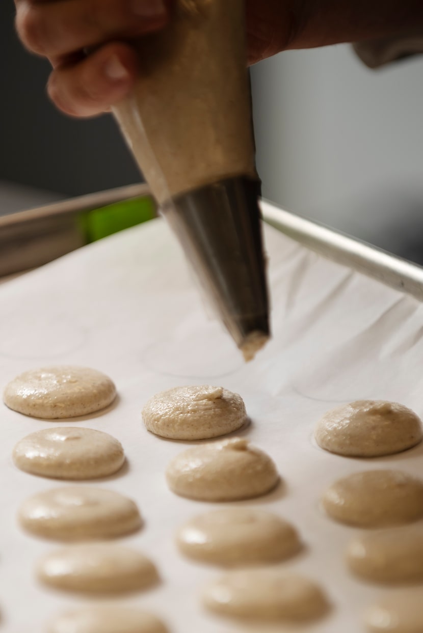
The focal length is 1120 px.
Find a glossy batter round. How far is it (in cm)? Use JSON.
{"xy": [266, 596], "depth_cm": 31.3}
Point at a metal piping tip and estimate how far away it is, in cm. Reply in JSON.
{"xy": [227, 254], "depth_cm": 33.0}
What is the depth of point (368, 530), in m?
0.350
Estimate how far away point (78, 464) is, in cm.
37.7
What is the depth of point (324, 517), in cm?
35.6
